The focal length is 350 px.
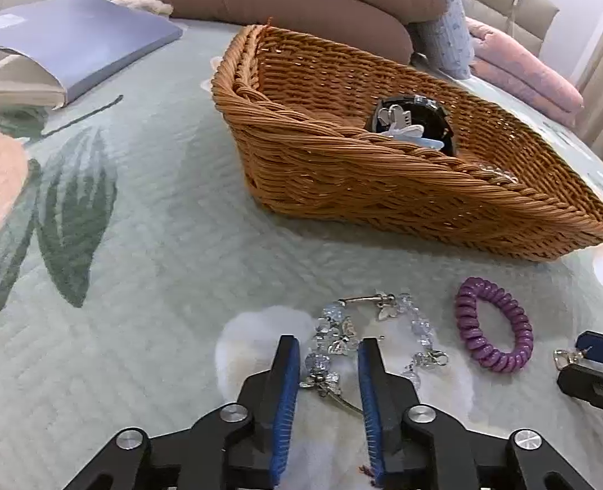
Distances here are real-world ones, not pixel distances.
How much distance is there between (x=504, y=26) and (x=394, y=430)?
6.885 ft

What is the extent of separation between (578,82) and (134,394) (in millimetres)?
2674

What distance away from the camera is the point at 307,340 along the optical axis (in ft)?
0.435

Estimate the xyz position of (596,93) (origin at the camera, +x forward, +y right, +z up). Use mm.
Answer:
(1427, 1813, 986)

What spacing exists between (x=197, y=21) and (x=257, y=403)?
625 millimetres

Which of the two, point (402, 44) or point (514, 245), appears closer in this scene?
point (514, 245)

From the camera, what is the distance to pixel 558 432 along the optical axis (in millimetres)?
121

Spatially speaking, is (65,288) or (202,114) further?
(202,114)

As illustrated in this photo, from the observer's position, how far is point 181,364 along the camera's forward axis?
0.112 metres

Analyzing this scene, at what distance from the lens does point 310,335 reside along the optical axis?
0.441 ft

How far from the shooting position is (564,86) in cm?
104.7

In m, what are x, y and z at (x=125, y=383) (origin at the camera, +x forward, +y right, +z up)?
(0.100, -0.060, -0.046)

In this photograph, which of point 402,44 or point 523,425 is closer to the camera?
point 523,425

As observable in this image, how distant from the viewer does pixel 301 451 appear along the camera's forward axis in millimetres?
100

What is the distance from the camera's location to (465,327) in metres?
0.152

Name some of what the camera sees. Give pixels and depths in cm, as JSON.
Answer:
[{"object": "floral quilt", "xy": [58, 264], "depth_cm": 12.2}]

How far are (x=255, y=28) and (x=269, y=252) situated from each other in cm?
17.1

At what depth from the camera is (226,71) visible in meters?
0.136
